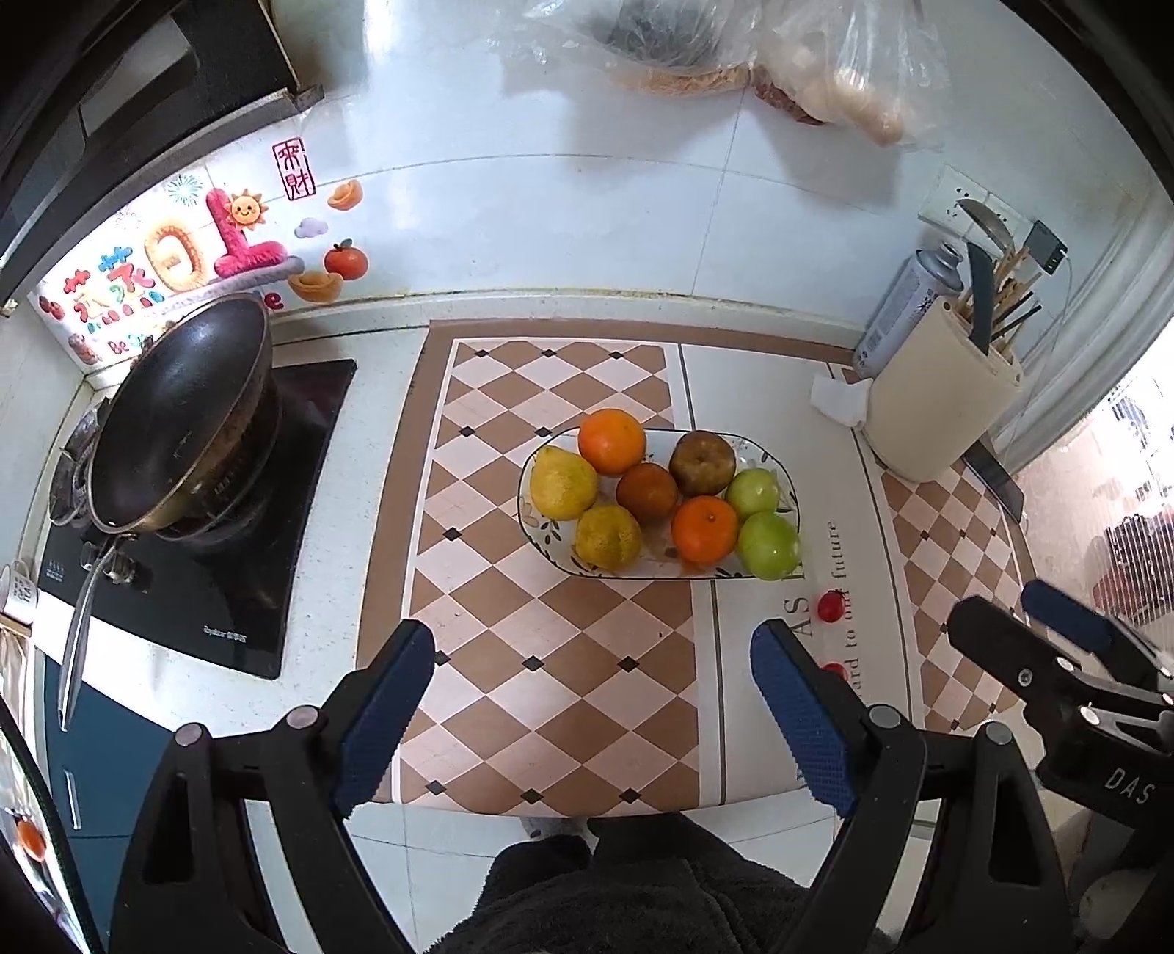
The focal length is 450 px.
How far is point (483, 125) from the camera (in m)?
0.322
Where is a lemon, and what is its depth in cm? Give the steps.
Pixel: (564, 485)
Opposite edges: (554, 520), (572, 453)
Size in pixels = sqrt((572 - 554)**2 + (520 - 453)**2) = 69 px
Real size ~ 6.0 cm
Depth = focal length * real size / size in pixels = 450 * 6.0 / 69 = 39.1 cm
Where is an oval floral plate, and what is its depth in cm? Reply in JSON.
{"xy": [658, 561], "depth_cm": 40.7}
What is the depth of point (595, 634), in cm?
39.0
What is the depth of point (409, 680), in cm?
9.5
